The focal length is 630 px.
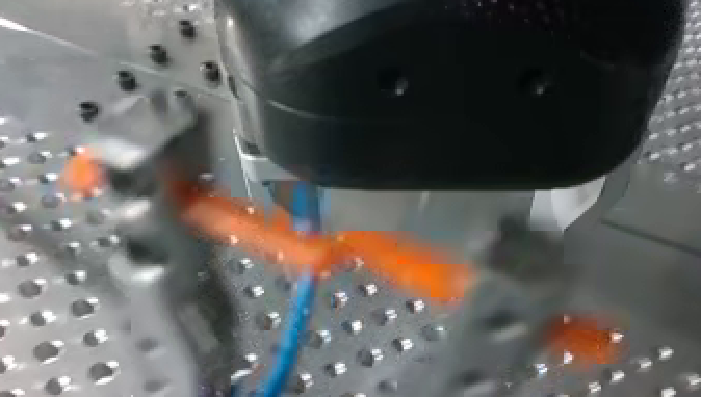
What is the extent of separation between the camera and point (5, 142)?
0.940 feet

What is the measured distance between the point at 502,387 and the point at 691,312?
0.102m

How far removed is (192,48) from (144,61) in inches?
1.11

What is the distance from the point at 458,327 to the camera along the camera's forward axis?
0.804 feet

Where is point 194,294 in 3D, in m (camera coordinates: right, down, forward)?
(-0.058, 0.036, 0.238)

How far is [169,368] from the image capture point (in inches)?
8.38

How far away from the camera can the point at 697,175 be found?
13.47 inches

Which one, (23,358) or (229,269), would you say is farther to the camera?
(229,269)

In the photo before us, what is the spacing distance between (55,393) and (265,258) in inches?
3.50

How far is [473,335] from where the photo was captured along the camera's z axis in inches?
9.54

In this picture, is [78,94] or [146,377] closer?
[146,377]

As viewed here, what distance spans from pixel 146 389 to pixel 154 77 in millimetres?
182

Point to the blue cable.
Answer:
(290,329)

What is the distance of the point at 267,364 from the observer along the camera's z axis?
219 mm

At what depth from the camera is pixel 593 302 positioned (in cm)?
26.3

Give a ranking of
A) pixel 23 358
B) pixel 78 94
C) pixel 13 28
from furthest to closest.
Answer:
pixel 13 28, pixel 78 94, pixel 23 358

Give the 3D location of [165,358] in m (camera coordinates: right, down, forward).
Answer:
(-0.063, 0.054, 0.216)

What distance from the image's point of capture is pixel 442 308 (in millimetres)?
251
